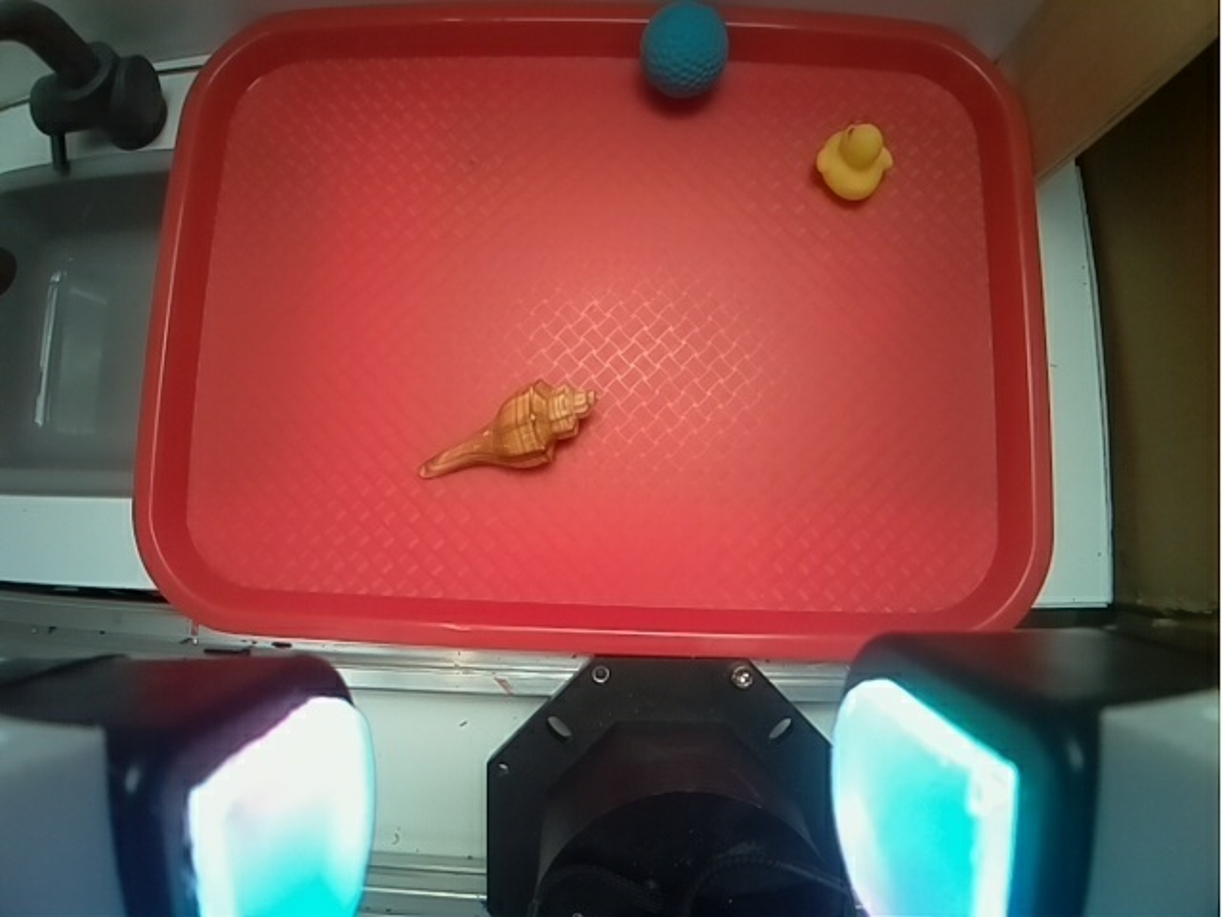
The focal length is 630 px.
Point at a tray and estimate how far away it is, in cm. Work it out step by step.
Position in the image: (174, 383)
Edges: (153, 315), (1044, 344)
Size in the image = sqrt((1044 - 153)^2 + (344 - 315)^2) = 891 px
Actual size ≈ 42.9 cm
Distance = focal length * actual size / size in the image = 630 * 42.9 / 891 = 30.3 cm
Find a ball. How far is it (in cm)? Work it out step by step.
Position in the image: (682, 52)
Edges: (640, 50), (728, 50)
Size in the image = 728 - 640 = 88 px
Actual size ≈ 4.2 cm
Distance = focal length * actual size / size in the image = 630 * 4.2 / 88 = 30.1 cm
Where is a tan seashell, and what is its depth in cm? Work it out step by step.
Position in the image: (512, 432)
Edges: (495, 418), (532, 466)
Size in the image = sqrt((532 - 495)^2 + (466 - 418)^2) = 61 px
Actual size ≈ 2.7 cm
Distance = focal length * actual size / size in the image = 630 * 2.7 / 61 = 27.9 cm
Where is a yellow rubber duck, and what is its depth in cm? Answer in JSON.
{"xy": [854, 165], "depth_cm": 29.4}
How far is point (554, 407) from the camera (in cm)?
27.1
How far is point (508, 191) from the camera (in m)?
0.309
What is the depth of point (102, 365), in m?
0.327
